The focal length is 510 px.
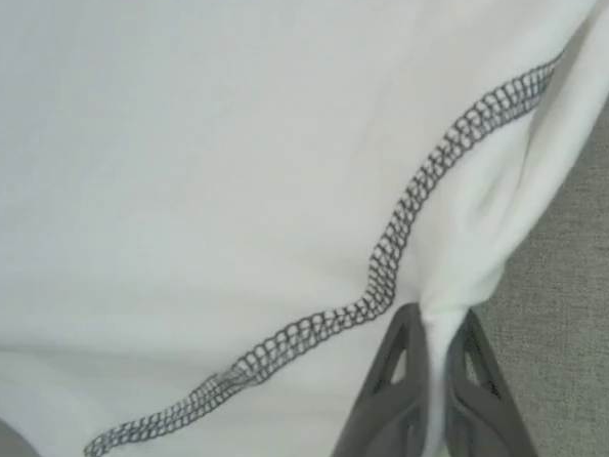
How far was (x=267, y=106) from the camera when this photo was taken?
0.201 meters

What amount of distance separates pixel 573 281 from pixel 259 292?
110mm

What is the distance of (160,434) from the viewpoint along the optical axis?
19.3 cm

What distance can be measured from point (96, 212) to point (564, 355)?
7.39 inches

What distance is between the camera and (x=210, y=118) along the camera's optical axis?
0.213 m

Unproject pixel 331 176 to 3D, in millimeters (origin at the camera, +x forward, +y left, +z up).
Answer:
(183, -10, 18)

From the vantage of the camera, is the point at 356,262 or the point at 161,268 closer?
the point at 356,262

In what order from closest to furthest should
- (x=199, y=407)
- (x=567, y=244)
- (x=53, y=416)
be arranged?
(x=567, y=244), (x=199, y=407), (x=53, y=416)

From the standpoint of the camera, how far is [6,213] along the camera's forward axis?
0.798 ft

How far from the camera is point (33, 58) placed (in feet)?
0.870

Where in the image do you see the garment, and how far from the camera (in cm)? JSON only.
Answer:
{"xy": [189, 141], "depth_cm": 21.4}

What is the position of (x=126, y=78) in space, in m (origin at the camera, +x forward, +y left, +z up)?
(0.237, 0.073, 0.063)

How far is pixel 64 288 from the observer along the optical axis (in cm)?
21.6

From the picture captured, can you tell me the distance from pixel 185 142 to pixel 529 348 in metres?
0.153

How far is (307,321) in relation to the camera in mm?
171

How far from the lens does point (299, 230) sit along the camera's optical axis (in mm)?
183

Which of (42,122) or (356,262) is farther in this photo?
(42,122)

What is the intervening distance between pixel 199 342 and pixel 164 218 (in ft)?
0.168
